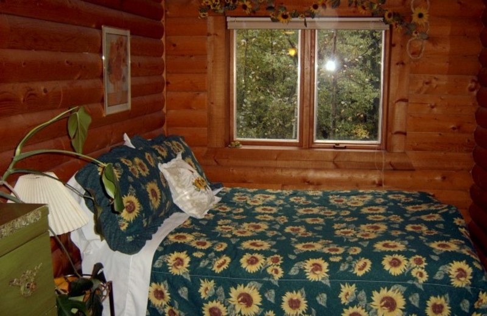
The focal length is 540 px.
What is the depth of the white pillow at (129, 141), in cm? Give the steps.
Opposite edges: (124, 132), (133, 148)
Physical size: about 11.7 cm
Apparent size = sqrt((133 - 124)^2 + (148 - 132)^2) = 18 px
Depth = focal length * physical size / apparent size = 540 * 11.7 / 18 = 351.0 cm
